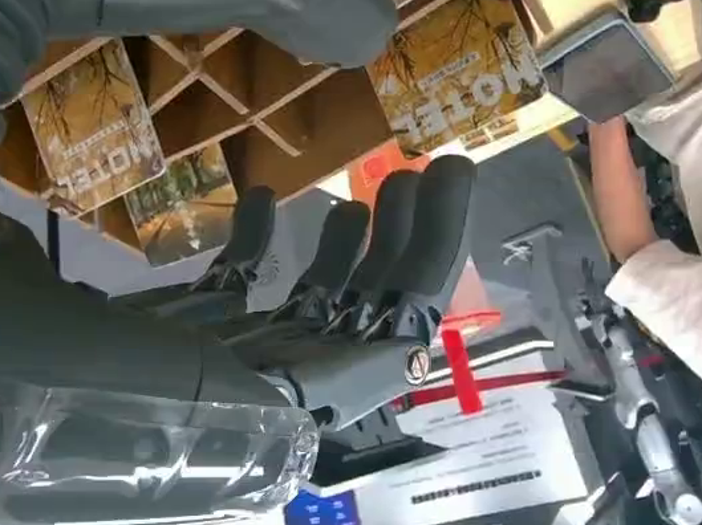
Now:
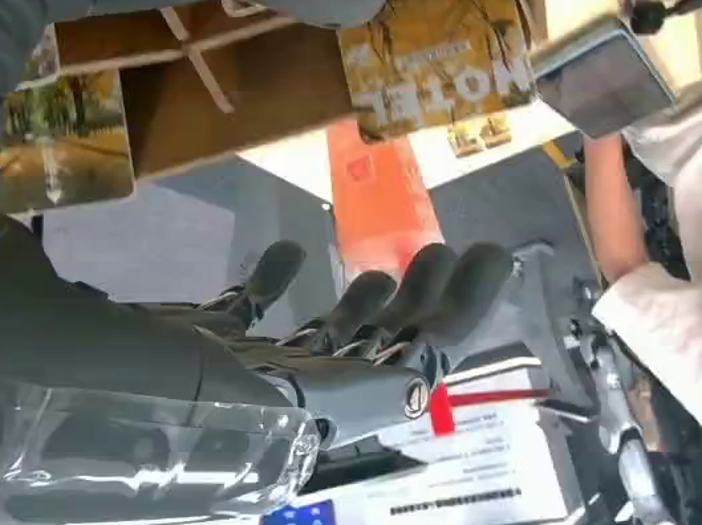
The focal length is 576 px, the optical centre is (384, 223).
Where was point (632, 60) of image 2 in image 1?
[631, 46]
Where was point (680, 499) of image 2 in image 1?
[699, 470]
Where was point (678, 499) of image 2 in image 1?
[698, 470]
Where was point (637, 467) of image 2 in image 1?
[655, 441]
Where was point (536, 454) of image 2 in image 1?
[554, 435]
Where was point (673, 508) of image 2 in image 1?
[693, 480]
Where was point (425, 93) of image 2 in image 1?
[448, 107]
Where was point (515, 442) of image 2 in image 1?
[532, 424]
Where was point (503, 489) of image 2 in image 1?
[523, 472]
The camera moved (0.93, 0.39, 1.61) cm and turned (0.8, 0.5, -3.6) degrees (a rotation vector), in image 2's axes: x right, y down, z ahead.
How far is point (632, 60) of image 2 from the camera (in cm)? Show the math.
Match in image 1: (631, 46)
Lens distortion: small
Corrected for the turn = (631, 46) rotated by (-0.8, -0.5, 3.6) degrees = (634, 71)
Disparity in y = 71 - 60 = 11 px
Pixels from centre = 71 - 223 = -152 px
Depth = (focal length * move down - pixels from centre * move ahead) / disparity = (576 * 0.39 - (-152) * 1.61) / 11 = (224.64 - (-244.72)) / 11 = 469.36 / 11 = 42.7 cm
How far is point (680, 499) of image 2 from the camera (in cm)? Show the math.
Match in image 1: (699, 470)
Lens distortion: small
Corrected for the turn = (699, 470) rotated by (-0.8, -0.5, 3.6) degrees = (678, 498)
Disparity in x = 678 - 680 = -2 px, too small to triangulate
Depth: about 159.0 cm
